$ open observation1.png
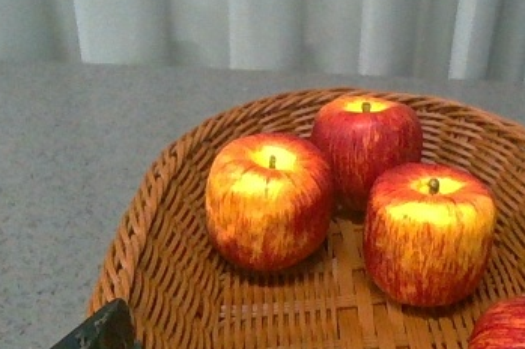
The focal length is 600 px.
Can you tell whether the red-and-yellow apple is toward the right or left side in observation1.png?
right

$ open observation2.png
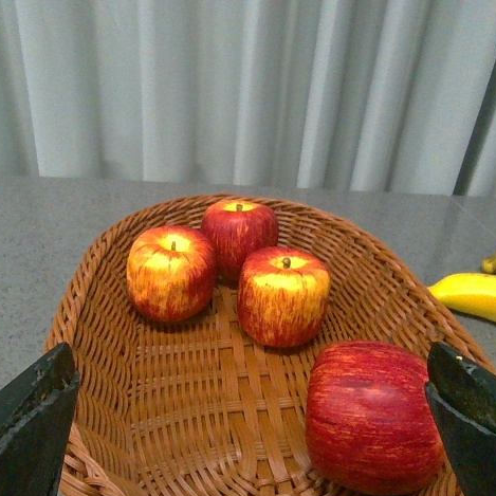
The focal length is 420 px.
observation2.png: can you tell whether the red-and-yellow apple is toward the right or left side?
left

